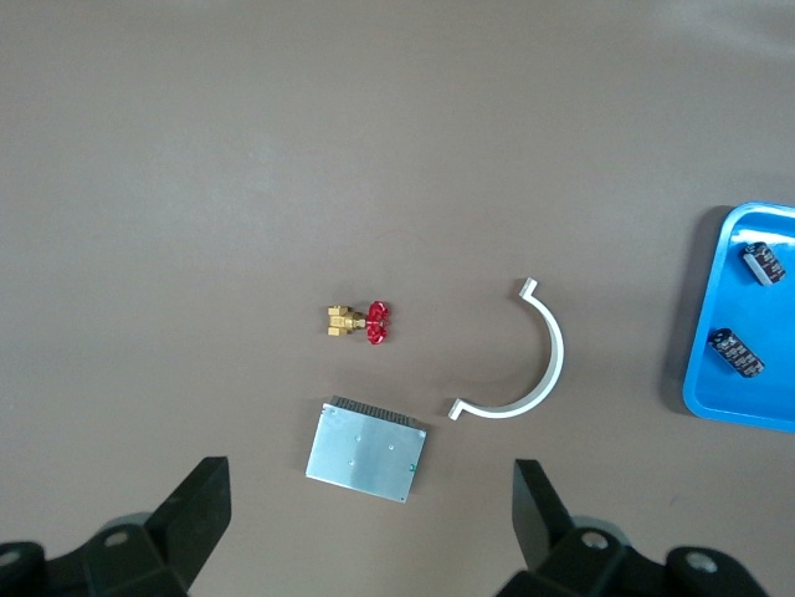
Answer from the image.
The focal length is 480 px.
**Question:** how far is the red valve in front of gripper along the direction its pointing
**Answer:** About 405 millimetres.

**Question:** Please say distance from gripper finger tip until the grey box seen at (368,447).
**Answer:** About 443 millimetres.

**Question:** What is the vertical displacement of the red valve from the gripper axis in the gripper's own frame?
**Answer:** Up by 8 millimetres.

